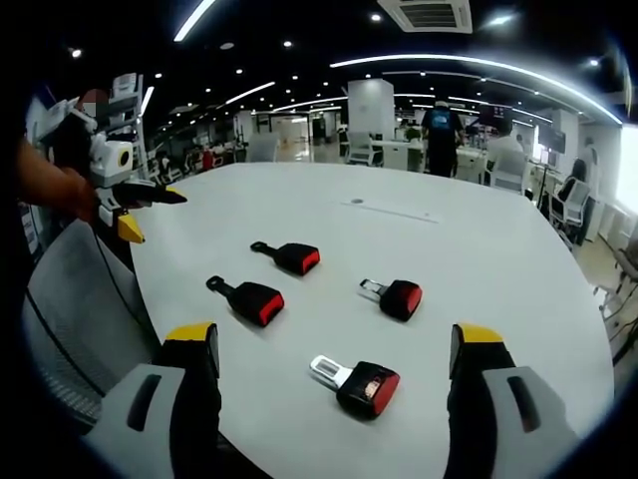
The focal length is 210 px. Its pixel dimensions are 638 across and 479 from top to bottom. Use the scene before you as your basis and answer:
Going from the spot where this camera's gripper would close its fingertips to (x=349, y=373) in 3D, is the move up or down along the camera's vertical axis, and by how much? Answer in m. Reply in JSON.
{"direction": "down", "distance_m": 0.073}

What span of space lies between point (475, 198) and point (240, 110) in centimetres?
722.2

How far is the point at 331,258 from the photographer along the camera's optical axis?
1.278 ft

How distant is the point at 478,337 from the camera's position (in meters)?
0.074

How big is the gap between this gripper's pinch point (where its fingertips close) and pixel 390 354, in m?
0.131

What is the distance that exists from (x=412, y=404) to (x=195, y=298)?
1.145 feet

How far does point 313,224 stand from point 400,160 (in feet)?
10.610

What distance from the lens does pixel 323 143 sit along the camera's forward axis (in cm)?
570.7

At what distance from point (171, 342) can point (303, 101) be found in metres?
7.194

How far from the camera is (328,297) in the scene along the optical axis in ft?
0.987

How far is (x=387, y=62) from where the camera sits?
3.741 meters

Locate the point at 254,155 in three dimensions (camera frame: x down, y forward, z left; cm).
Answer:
(-74.7, 181.1, 67.0)

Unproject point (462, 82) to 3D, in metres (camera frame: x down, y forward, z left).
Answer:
(-4.130, 3.662, -3.701)

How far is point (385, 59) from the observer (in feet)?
11.627

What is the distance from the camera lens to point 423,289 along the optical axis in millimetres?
295

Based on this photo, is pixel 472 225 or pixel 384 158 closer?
pixel 472 225

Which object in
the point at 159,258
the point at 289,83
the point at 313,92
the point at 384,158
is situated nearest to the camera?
the point at 159,258

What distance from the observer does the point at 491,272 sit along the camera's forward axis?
0.300 m

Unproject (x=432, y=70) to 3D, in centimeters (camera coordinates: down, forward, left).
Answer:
(-419.9, 363.3, -272.2)

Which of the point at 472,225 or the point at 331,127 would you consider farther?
the point at 331,127

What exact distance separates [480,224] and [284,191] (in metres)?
0.716

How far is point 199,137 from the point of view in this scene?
519.0 cm

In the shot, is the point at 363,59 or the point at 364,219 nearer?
the point at 364,219

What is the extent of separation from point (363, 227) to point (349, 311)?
0.264 m

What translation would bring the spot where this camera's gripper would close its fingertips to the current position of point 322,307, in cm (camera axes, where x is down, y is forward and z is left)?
(4.1, 15.7, 0.9)

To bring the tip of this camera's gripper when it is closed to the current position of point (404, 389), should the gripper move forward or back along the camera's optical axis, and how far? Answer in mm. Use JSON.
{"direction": "forward", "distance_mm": 37}

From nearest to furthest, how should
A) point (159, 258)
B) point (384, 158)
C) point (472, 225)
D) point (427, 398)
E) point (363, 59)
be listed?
point (427, 398), point (159, 258), point (472, 225), point (384, 158), point (363, 59)
